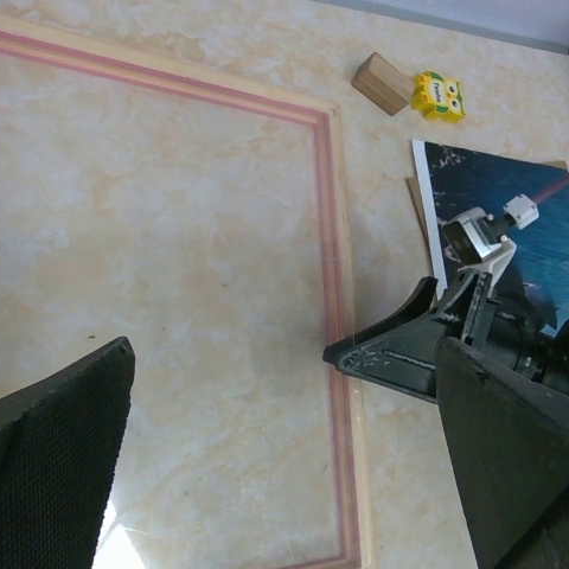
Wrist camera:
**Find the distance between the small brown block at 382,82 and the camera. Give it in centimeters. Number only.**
53.9

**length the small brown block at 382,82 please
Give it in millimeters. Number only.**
64

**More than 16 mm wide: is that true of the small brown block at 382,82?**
yes

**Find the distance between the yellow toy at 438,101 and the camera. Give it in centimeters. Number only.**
58.5

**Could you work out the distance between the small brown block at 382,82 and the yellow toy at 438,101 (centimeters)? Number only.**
8.7

